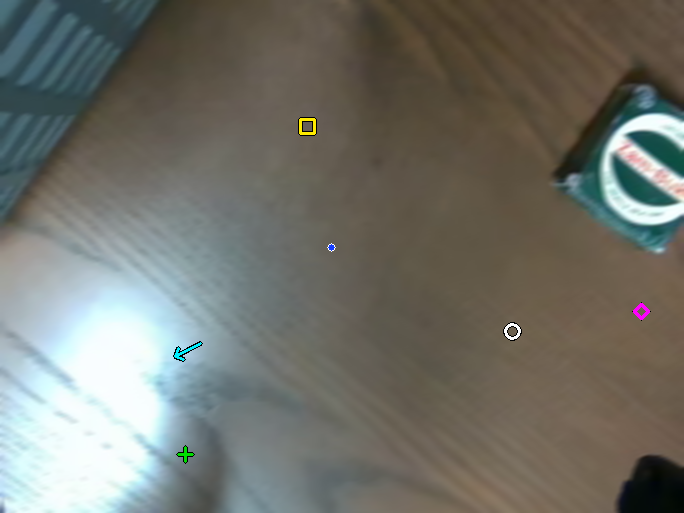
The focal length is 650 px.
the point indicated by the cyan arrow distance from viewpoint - 34.8 cm
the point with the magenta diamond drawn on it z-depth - 37.1 cm
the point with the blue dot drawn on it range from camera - 34.9 cm
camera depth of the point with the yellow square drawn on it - 34.0 cm
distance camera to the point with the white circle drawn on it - 36.5 cm
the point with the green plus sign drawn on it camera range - 35.6 cm
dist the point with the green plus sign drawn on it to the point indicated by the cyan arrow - 5.7 cm
